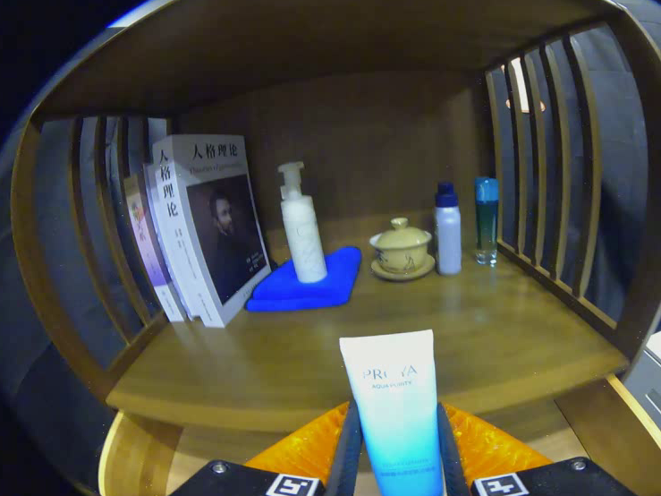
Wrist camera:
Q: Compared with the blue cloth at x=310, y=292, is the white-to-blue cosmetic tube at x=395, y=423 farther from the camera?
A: no
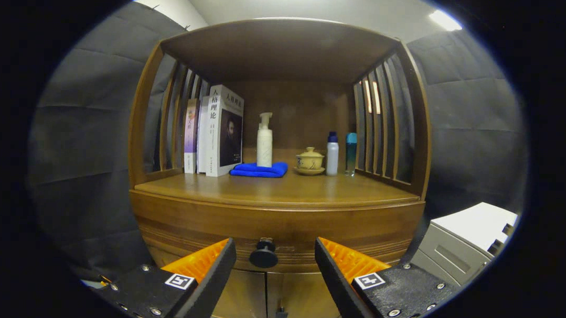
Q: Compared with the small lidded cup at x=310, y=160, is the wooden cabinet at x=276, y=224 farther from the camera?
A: no
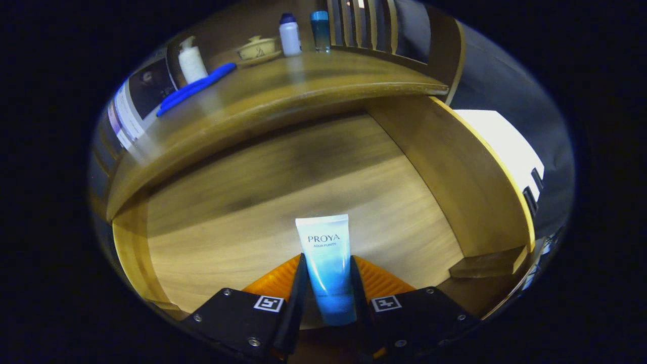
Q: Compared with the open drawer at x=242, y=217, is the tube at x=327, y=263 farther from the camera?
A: no
